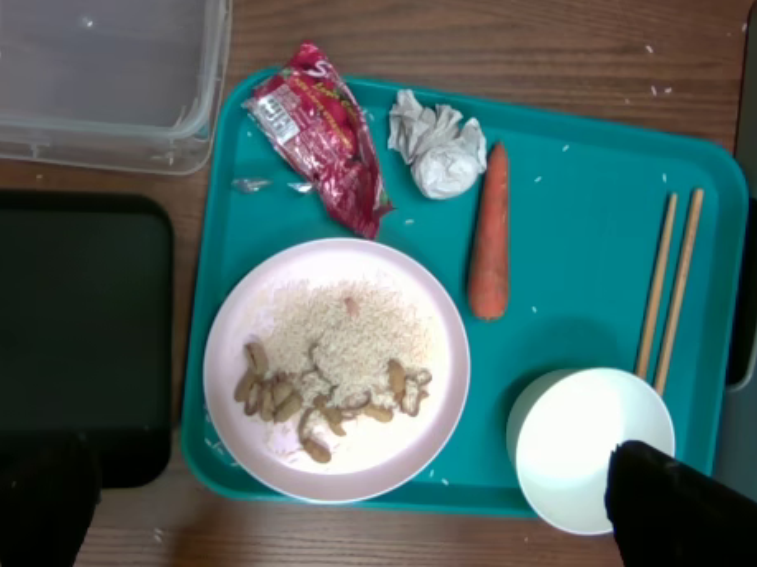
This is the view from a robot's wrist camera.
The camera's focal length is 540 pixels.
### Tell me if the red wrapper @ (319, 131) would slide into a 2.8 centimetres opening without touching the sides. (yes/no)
no

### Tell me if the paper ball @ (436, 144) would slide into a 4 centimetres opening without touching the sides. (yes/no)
no

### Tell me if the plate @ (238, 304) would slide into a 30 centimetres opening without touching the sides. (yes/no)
yes

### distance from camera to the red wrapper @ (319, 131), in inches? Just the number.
14.6

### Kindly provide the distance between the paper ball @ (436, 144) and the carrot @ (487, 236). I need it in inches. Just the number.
3.0

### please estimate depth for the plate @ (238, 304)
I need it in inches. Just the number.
14.5

